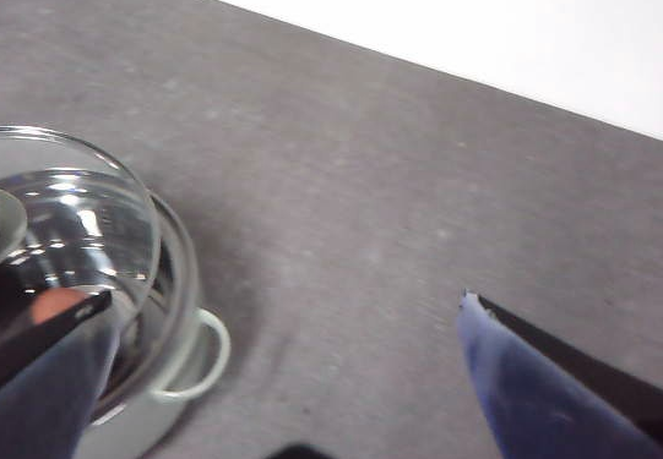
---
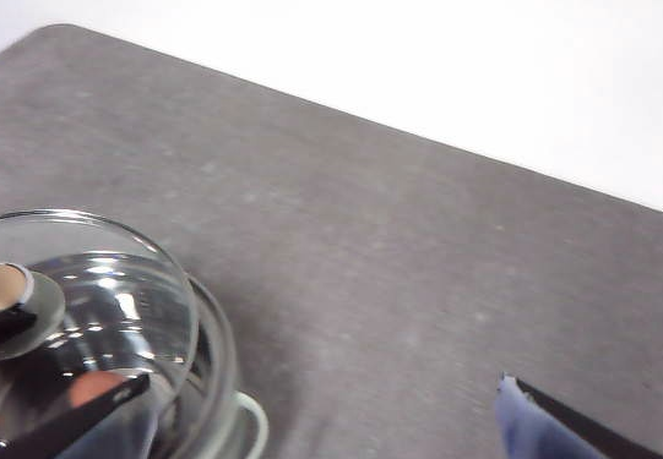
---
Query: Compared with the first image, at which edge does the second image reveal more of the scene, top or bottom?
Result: top
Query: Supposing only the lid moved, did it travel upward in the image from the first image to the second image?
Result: no
